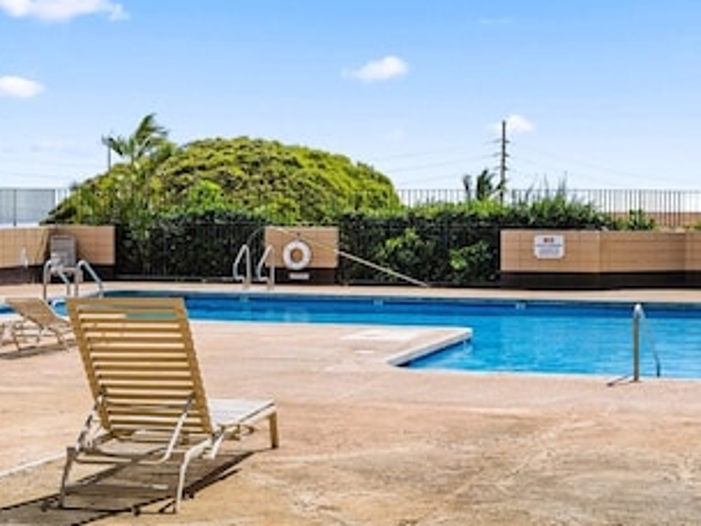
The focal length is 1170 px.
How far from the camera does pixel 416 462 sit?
6.56 meters

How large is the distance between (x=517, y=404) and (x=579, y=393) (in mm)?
799

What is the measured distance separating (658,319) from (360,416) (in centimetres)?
1145

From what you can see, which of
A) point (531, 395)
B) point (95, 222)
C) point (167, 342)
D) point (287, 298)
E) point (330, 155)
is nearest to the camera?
point (167, 342)

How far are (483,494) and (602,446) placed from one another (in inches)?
56.5

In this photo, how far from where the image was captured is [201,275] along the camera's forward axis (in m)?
24.6

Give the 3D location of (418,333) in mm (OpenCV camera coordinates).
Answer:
(805, 826, 13836)

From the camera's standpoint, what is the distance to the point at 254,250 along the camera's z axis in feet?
79.4

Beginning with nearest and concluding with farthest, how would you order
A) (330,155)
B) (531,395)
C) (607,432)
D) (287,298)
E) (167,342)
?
(167,342), (607,432), (531,395), (287,298), (330,155)

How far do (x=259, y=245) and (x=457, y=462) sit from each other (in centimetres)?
1790

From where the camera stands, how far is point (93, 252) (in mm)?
24639

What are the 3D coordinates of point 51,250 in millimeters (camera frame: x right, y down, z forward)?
(-6002, -269, 24290)

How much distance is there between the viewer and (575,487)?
5875 mm

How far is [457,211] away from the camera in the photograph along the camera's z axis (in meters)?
23.1

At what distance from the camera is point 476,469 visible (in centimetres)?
635

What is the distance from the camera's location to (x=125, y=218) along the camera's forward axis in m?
25.2

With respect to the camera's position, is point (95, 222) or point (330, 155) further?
point (330, 155)

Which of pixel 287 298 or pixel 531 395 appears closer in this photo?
pixel 531 395

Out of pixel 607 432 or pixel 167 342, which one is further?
pixel 607 432

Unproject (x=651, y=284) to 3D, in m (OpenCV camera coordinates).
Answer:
(5.65, 0.42, 21.73)

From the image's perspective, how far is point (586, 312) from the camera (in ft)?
62.9

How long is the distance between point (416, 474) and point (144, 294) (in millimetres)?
16784

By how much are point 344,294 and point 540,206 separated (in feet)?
14.2
